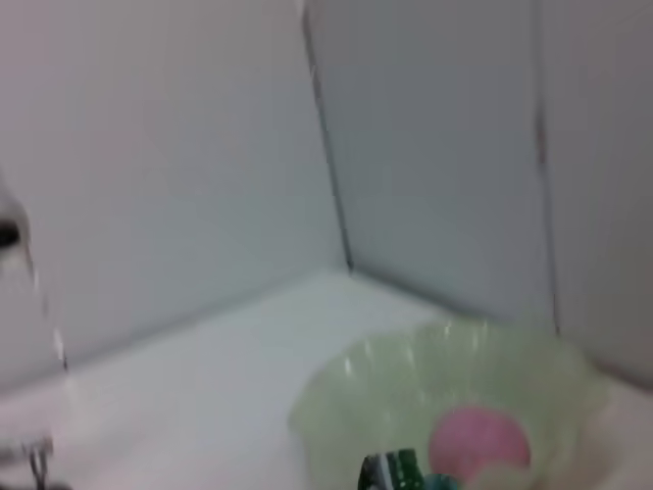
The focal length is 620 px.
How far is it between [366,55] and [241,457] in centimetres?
44.7

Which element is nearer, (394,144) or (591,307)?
(591,307)

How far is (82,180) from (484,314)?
0.486 metres

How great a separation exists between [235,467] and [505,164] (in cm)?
34.7

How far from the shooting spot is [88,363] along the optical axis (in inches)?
30.81

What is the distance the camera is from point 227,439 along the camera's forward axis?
0.545 metres

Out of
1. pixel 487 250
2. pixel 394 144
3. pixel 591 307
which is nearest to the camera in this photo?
pixel 591 307

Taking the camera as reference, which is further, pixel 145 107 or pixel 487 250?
pixel 145 107

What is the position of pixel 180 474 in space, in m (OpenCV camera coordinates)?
(-0.126, 0.187, 0.511)

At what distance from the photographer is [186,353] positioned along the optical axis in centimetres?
73.5

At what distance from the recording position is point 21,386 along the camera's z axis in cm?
75.0

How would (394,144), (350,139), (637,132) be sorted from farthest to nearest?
(350,139), (394,144), (637,132)

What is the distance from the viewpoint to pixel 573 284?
20.61 inches

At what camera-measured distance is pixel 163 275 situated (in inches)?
31.60

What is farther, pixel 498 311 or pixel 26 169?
pixel 26 169

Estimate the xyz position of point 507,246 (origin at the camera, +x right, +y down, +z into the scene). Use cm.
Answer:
(16.4, 0.0, 58.3)

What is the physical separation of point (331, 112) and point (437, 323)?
386mm

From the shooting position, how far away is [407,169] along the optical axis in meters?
0.697

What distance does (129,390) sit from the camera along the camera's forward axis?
2.215 feet

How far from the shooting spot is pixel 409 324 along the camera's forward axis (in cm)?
68.4

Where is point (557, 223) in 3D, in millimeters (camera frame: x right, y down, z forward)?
(187, -20, 518)

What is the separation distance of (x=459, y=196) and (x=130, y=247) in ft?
1.358

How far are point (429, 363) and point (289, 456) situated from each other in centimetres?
13.8
